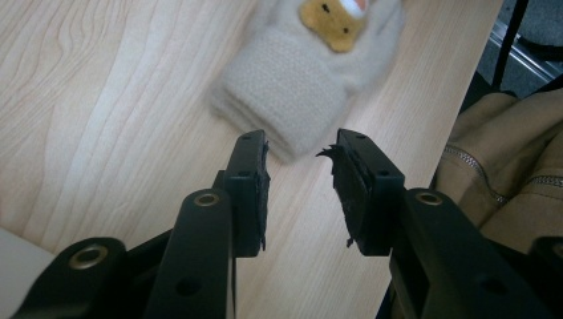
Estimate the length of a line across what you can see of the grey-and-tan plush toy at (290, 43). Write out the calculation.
Real span: about 8.6 cm
Edge pixels: (254, 17), (357, 91)
Apparent span = sqrt((357 - 254)^2 + (91 - 17)^2) = 127 px
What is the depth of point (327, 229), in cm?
20.6
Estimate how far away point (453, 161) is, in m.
0.246
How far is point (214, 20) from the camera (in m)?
0.212
